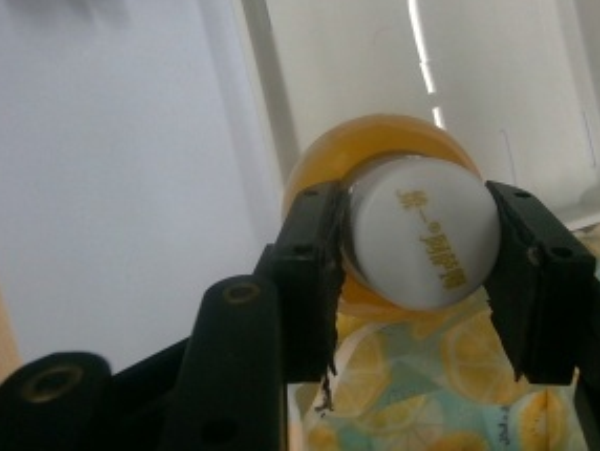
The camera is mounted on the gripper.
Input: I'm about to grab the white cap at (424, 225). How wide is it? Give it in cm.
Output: 3.0 cm.
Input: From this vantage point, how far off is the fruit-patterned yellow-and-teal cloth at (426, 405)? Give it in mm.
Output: 255 mm.
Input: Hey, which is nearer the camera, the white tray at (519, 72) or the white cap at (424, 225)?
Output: The white cap.
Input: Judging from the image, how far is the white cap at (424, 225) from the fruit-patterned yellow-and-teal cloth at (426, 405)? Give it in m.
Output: 0.200 m.
